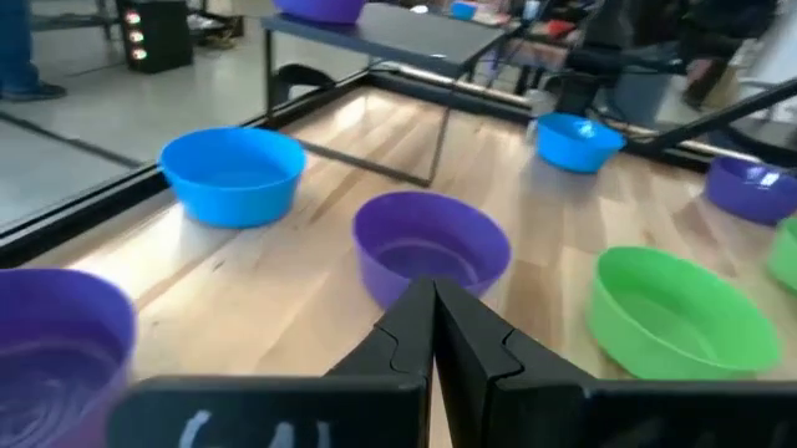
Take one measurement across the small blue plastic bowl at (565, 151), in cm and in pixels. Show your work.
Real span ≈ 10.1 cm
Opposite edges: (538, 135), (615, 152)
Span in pixels = √((615 − 538)² + (152 − 135)²) = 79 px
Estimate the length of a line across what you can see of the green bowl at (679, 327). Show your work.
Real span ≈ 11.3 cm
Opposite edges: (589, 313), (761, 313)
Span in pixels = 761 − 589 = 172 px
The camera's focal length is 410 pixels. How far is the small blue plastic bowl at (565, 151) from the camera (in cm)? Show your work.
Depth = focal length × real span ÷ span in pixels = 410 × 10.1 ÷ 79 = 52.4 cm
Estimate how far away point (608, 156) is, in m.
0.534
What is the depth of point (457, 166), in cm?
49.5
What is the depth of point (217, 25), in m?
3.027
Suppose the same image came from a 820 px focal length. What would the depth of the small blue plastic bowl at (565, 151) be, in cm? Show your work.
Depth = focal length × real span ÷ span in pixels = 820 × 10.1 ÷ 79 = 104.8 cm
